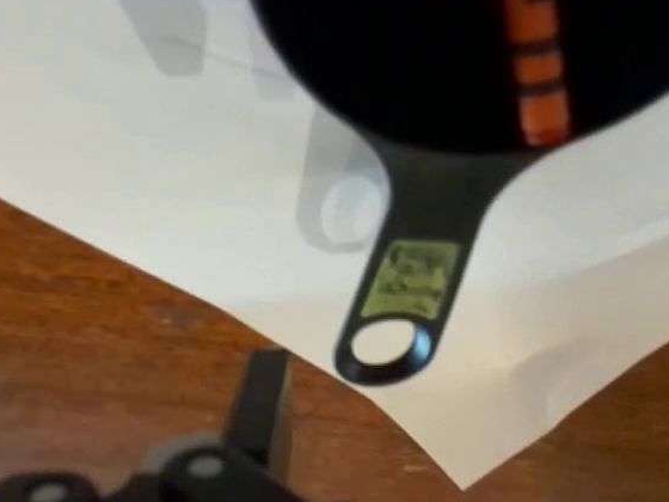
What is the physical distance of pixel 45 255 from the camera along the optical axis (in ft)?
0.71

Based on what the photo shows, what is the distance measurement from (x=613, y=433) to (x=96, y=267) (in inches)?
7.46

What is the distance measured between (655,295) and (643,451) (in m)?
0.10

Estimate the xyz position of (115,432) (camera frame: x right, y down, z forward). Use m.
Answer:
(-0.070, 0.058, 0.280)

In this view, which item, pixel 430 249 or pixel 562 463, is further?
pixel 562 463

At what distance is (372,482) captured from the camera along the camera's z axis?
320 millimetres

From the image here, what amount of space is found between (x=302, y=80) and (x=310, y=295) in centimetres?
10.8

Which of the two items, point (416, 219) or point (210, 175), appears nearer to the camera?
point (416, 219)

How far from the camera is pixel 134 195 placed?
204 millimetres

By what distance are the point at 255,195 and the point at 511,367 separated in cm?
10.8

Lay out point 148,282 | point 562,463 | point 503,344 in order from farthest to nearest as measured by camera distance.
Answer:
point 562,463 > point 503,344 > point 148,282

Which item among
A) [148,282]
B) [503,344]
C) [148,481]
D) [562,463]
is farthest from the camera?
[562,463]

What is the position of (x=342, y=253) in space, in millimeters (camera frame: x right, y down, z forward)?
(2, 1, 223)

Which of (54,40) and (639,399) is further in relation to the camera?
(639,399)

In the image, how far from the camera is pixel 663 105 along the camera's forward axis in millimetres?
195

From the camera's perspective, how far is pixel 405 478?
31.9 centimetres

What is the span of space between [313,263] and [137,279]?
0.148 ft

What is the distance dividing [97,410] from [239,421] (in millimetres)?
154

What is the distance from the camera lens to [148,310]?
9.29 inches

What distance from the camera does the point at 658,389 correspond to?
286 millimetres

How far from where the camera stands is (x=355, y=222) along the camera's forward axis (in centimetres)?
21.6

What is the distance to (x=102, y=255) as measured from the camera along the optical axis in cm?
21.9

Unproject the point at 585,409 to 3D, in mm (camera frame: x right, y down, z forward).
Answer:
(85, 54, 292)
